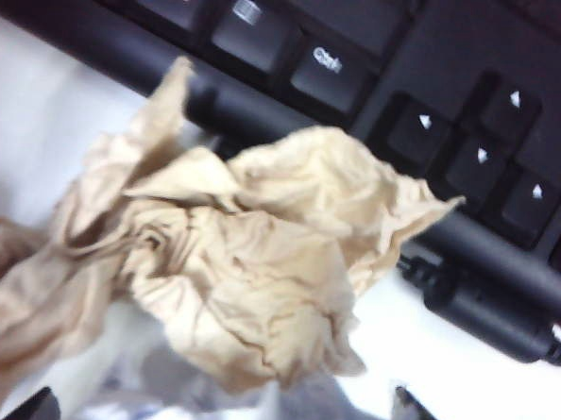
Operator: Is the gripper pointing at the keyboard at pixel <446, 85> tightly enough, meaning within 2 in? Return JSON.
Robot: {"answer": false}
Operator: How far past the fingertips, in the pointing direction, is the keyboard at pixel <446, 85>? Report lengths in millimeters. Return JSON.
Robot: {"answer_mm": 62}
